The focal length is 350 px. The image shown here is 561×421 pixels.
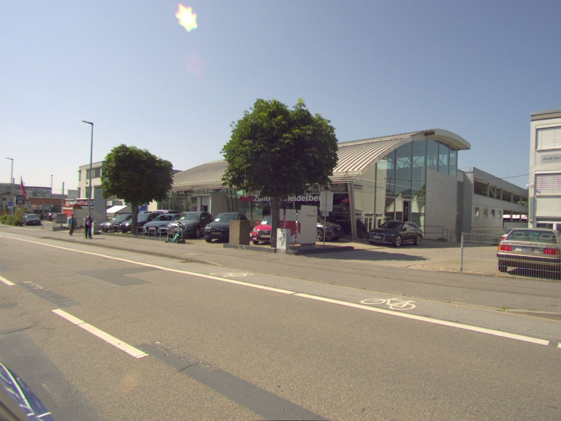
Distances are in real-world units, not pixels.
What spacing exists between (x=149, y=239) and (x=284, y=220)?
9.72 meters

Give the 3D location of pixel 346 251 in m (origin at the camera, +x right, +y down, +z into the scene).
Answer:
(3.17, 1.89, 16.72)

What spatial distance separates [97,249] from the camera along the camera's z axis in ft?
60.6

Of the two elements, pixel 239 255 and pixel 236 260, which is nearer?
pixel 236 260

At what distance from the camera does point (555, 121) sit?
885 inches

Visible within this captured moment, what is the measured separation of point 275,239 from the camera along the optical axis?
16173mm

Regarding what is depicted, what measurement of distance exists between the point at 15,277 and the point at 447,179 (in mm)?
35434

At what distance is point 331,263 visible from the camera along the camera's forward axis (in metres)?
12.0

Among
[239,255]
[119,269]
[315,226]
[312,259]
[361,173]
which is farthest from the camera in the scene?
[361,173]

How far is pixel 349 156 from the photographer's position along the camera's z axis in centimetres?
2443

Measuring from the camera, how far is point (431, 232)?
27.6 metres

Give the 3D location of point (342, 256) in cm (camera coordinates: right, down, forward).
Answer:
(247, 180, 1391)

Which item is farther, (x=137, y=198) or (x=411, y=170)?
(x=411, y=170)

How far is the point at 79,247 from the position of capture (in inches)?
742

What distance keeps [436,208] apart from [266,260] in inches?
984

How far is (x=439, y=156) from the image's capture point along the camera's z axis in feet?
108

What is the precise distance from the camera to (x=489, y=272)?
9919 millimetres

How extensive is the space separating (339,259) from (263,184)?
555 cm

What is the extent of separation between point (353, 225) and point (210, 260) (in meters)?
11.9

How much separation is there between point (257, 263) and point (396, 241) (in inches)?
428

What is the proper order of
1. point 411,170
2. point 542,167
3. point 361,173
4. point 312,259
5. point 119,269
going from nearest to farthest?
point 119,269 < point 312,259 < point 361,173 < point 542,167 < point 411,170

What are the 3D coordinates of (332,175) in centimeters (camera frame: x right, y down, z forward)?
(255, -166, 1688)

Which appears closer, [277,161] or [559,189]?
[277,161]
